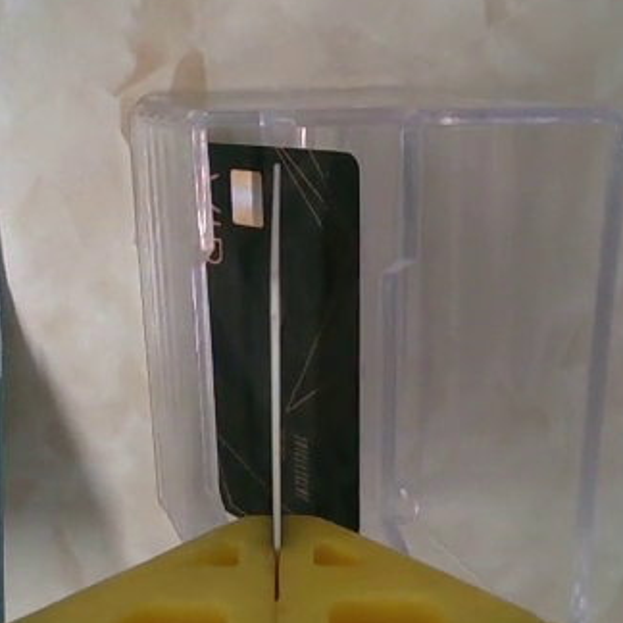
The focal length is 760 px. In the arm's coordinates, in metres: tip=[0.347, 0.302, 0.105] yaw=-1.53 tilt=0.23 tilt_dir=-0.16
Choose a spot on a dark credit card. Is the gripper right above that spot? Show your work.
Dark credit card: pixel (323, 341)
Going straight down, the gripper lands at: (258, 331)
Offset right in the picture ≈ 0.010 m
Offset up in the picture ≈ 0.015 m
Picture right, in the arm's axes = (cos(yaw), sin(yaw)) = (cos(-1.53), sin(-1.53)) = (0.041, -0.999)
Picture up, in the arm's axes = (-sin(yaw), cos(yaw)) = (0.999, 0.041)
Move = offset right × picture right + offset up × picture up = 0.010 × (0.041, -0.999) + 0.015 × (0.999, 0.041) = (0.015, -0.009) m
New position = tip + move = (0.347, 0.302) + (0.015, -0.009) = (0.362, 0.293) m
Distance to move = √(0.015² + (-0.009)²) = 0.017 m
Lined up (within 0.02 m)? 0.017 < 0.02, so yes
